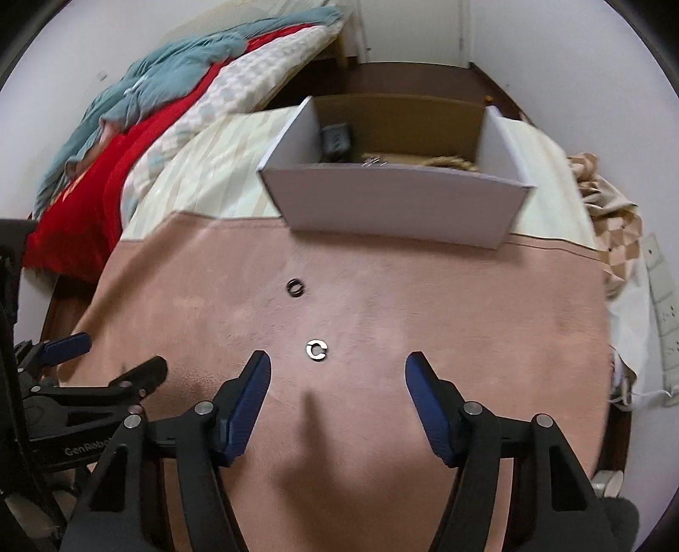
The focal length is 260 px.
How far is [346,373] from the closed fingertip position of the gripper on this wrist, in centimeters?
3.7

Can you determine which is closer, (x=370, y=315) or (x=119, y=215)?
(x=370, y=315)

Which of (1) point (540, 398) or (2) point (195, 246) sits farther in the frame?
(2) point (195, 246)

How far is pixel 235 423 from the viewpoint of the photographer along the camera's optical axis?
72 millimetres

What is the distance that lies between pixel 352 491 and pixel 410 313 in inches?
4.88

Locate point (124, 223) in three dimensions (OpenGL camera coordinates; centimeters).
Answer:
(-34.2, 10.5, -30.8)

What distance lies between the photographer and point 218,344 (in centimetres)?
18.4

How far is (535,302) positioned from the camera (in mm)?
157

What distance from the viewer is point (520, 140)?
0.761 feet

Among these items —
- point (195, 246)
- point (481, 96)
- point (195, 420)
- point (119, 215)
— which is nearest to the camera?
point (195, 420)

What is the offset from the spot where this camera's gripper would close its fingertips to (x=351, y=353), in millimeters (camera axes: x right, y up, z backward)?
(8, -6, -38)

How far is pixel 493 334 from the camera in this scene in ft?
0.51

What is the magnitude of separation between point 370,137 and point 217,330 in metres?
0.23

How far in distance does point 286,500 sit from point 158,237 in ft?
0.87

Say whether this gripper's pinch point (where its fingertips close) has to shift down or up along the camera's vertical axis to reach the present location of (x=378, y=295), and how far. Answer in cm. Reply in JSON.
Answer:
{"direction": "up", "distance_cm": 3.1}

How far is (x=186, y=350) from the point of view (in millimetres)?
186

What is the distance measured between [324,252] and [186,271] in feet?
0.45

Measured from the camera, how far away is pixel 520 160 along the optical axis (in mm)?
130

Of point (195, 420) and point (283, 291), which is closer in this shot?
point (195, 420)

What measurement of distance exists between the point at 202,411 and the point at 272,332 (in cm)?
11.2

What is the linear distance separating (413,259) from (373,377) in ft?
0.30

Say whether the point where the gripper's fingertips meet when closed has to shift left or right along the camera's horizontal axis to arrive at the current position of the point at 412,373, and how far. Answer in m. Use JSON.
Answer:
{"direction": "right", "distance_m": 0.032}

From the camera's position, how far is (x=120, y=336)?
20.3 cm

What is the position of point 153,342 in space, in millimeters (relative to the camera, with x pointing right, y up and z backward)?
(-169, -49, -194)

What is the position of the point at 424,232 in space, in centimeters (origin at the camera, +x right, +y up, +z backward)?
(6.6, 4.2, -18.8)

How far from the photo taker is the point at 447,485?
0.383ft

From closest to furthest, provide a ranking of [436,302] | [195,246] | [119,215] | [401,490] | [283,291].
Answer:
[401,490] < [436,302] < [283,291] < [195,246] < [119,215]
